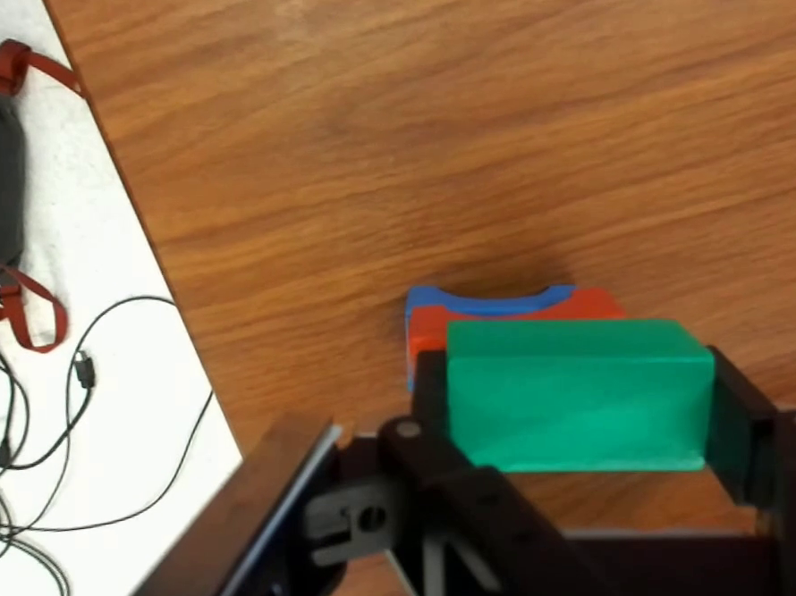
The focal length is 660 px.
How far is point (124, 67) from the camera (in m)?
0.21
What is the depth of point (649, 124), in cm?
21.4
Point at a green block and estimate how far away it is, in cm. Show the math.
Pixel: (579, 394)
Opposite edges: (580, 320), (580, 470)
Apparent size = 470 - 320 = 150 px
Physical size: about 3.6 cm
Distance from the camera = focal length * physical size / apparent size = 660 * 3.6 / 150 = 15.8 cm
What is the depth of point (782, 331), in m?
0.23
